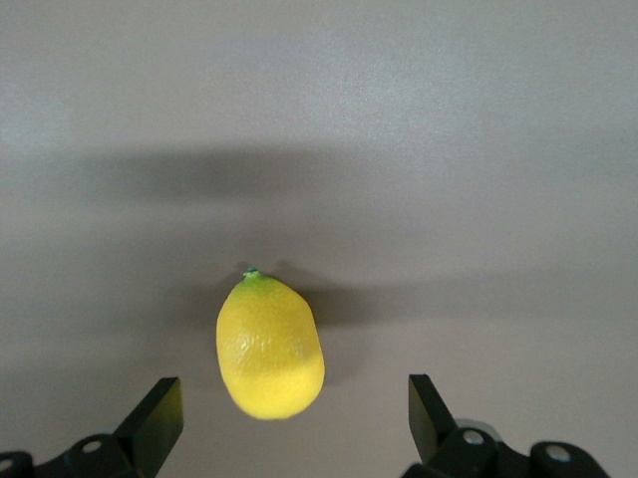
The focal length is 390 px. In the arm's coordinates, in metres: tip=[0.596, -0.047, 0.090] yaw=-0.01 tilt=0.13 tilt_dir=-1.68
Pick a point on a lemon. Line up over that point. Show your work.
Lemon: at (269, 349)
Spot straight below the gripper: (302, 321)
Offset right in the image ≈ -0.017 m
Offset up in the image ≈ -0.008 m
Image right, in the arm's axes = (cos(yaw), sin(yaw)) = (cos(-0.01), sin(-0.01)) = (1.000, -0.010)
Image up, in the arm's axes = (-sin(yaw), cos(yaw)) = (0.010, 1.000)
Move = offset right · image right + offset up · image up = -0.017 · (1.000, -0.010) + (-0.008) · (0.010, 1.000) = (-0.017, -0.008) m
Target = tip + move = (0.596, -0.047) + (-0.017, -0.008) = (0.579, -0.055) m
Distance to move = √((-0.017)² + (-0.008)²) = 0.019 m
Lined up to begin with (within 0.02 m)? 0.019 < 0.02, so yes
